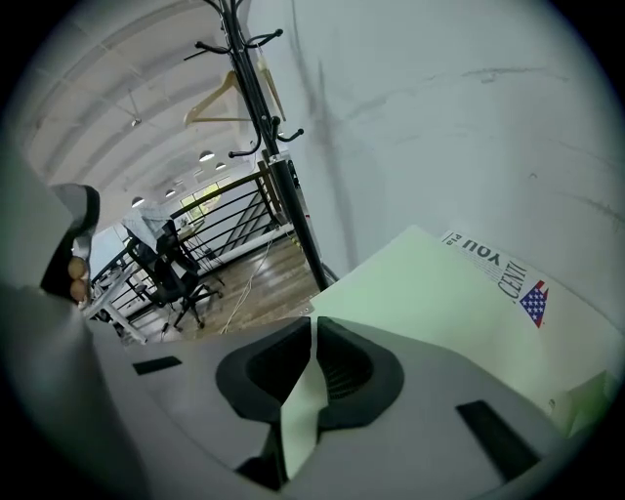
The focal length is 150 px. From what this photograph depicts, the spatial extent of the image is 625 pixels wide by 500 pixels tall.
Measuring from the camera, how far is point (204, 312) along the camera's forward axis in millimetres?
1993

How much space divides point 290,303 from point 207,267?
233.8cm

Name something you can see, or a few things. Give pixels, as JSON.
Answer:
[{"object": "folder", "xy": [439, 294]}]

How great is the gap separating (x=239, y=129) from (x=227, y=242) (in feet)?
9.16

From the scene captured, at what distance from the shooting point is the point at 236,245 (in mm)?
2898

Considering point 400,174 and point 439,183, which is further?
point 400,174

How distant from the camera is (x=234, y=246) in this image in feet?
9.48

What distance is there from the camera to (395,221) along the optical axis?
1.238ft

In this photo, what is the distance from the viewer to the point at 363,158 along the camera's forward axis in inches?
14.89

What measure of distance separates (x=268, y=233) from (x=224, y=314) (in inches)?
64.14

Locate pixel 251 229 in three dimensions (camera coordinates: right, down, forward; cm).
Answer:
(-121.6, -33.6, 283.6)

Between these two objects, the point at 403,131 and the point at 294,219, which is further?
the point at 294,219

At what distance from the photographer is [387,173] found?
1.093ft

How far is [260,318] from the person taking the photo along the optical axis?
1.59 meters

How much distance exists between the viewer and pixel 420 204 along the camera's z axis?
28.7 centimetres

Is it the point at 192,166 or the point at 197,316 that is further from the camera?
the point at 192,166

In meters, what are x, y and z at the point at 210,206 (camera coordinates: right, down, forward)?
(-2.066, -0.797, 2.614)

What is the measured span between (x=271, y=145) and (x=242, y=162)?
3.45m
